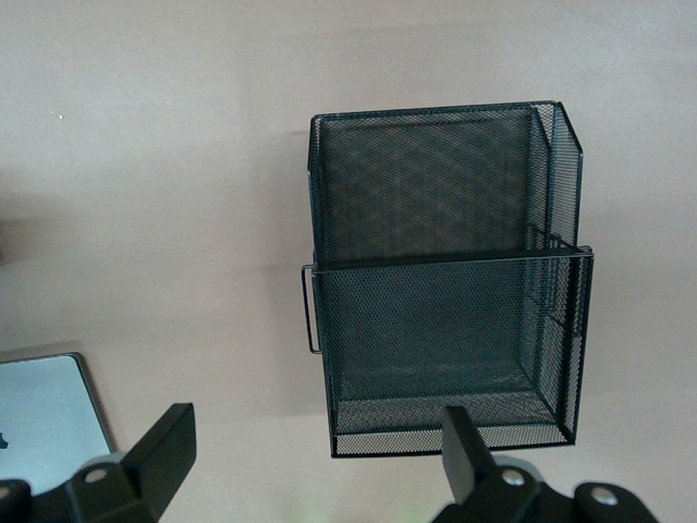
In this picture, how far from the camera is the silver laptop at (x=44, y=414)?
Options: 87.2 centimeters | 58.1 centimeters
58.1 centimeters
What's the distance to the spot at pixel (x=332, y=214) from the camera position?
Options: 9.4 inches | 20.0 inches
20.0 inches
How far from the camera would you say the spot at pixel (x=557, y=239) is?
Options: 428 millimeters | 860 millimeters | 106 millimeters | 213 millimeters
428 millimeters
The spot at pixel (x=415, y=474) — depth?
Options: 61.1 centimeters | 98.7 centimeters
61.1 centimeters
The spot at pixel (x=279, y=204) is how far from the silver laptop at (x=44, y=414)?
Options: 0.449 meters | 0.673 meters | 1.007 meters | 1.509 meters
0.449 meters
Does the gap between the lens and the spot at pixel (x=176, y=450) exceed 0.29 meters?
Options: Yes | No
No
